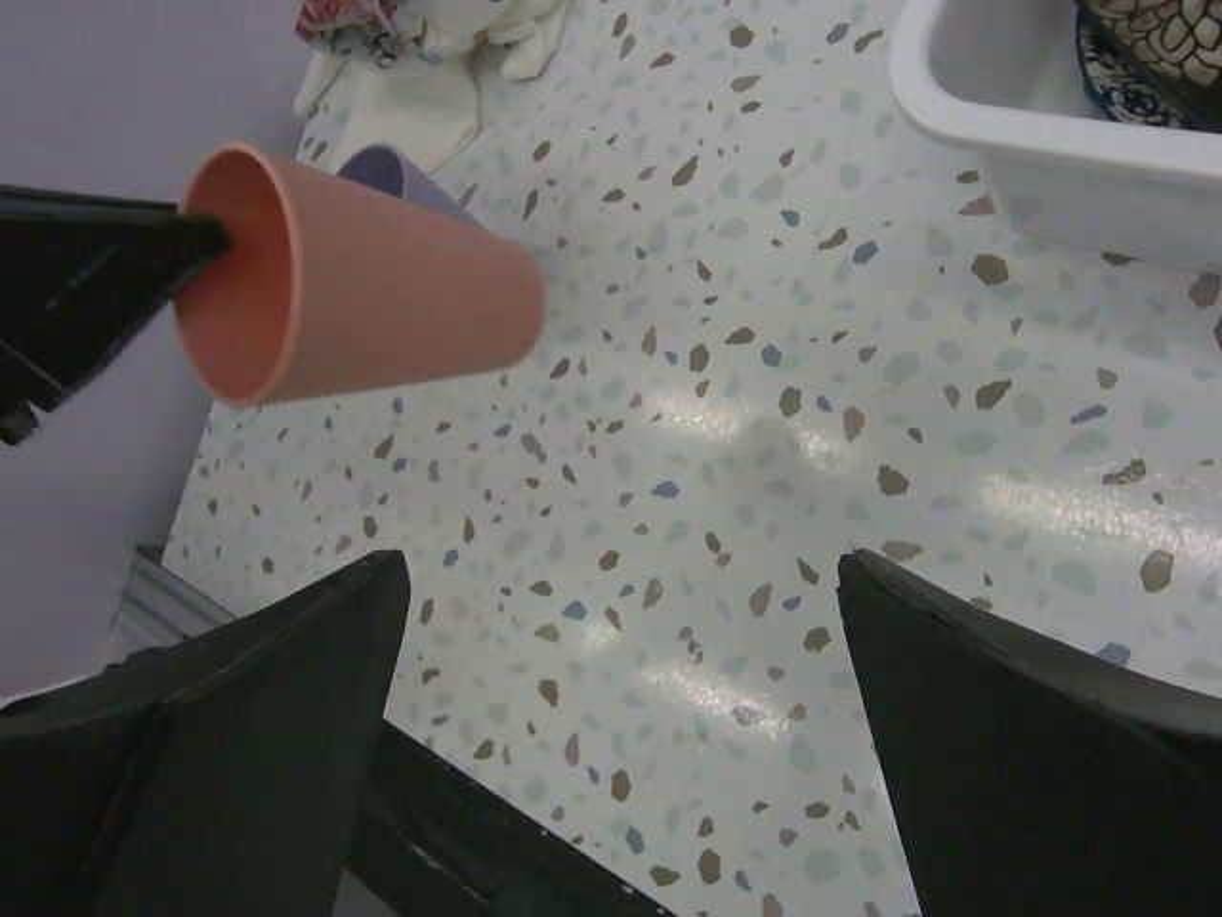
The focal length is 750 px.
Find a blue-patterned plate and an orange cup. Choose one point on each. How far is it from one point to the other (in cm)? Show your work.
Blue-patterned plate: pixel (1117, 90), depth ≈ 33.7 cm
Orange cup: pixel (350, 287), depth ≈ 24.6 cm
Difference in the image plane ≈ 33.4 cm
Depth difference = 33.7 − 24.6 = 9.1 cm
Total distance = √(difference in the image plane² + depth difference²) = √(33.4² + 9.1²) = 34.6 cm
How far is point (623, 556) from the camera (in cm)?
49.3
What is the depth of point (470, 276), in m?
0.299
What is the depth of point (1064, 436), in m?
0.376
